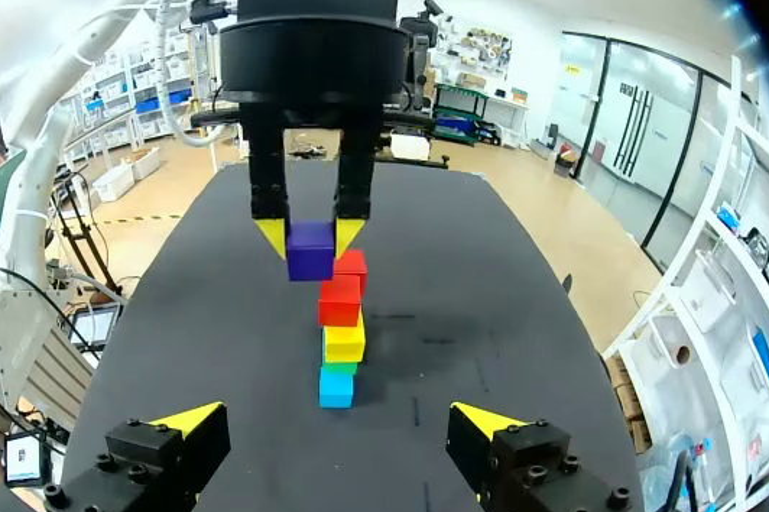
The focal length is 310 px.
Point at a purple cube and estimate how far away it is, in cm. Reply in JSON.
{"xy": [312, 246], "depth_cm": 19.1}
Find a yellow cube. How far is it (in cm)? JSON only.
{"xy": [344, 343], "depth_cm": 23.5}
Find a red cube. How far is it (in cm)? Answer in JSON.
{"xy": [341, 297], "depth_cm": 22.6}
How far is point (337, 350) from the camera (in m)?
0.240
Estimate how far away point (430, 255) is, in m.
0.457
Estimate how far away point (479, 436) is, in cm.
7.9
